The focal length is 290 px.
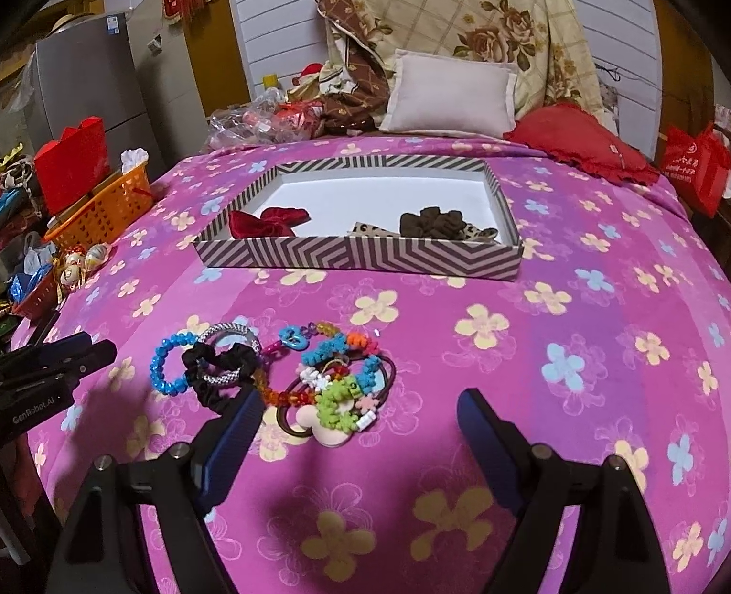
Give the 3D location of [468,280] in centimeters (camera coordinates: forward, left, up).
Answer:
(24.0, -8.9, 1.5)

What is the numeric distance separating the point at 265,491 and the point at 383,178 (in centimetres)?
40.9

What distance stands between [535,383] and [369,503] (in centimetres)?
12.7

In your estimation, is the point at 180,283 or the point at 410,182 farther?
the point at 410,182

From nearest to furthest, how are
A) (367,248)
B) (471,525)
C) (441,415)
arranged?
(471,525), (441,415), (367,248)

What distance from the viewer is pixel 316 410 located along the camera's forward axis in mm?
163

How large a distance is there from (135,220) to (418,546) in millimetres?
785

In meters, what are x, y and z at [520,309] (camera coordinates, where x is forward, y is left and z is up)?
(0.210, -0.123, -0.009)

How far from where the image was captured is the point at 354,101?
77.5 cm

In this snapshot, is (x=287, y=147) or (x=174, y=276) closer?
(x=174, y=276)

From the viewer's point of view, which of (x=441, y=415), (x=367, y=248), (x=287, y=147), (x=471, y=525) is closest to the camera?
(x=471, y=525)

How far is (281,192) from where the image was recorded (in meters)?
0.425

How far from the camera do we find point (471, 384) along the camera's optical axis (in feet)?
0.560

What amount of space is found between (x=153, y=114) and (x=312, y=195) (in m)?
1.785

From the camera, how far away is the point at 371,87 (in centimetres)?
77.8

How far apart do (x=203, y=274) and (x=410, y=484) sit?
0.296 metres

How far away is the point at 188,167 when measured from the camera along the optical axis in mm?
698

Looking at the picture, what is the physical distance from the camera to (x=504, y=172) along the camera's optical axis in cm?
42.0

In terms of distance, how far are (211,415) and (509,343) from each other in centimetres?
21.6

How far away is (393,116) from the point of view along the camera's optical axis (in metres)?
0.780

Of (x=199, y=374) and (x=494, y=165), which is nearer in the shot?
(x=199, y=374)

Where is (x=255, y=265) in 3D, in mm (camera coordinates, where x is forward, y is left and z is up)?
(285, 113, 33)

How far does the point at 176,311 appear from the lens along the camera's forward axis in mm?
256
